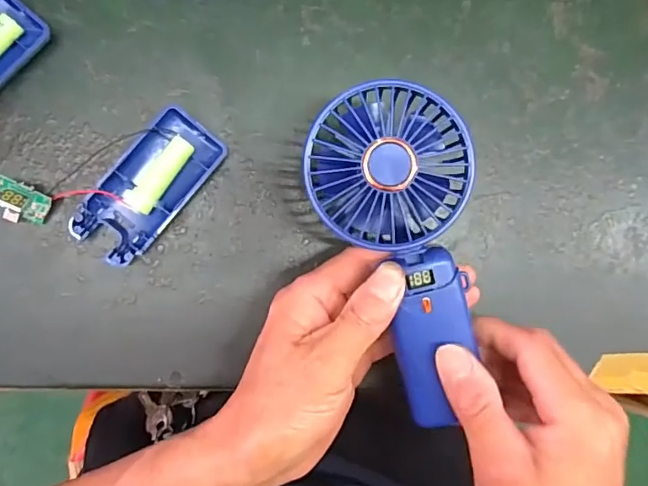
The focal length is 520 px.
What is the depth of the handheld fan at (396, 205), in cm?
27.4
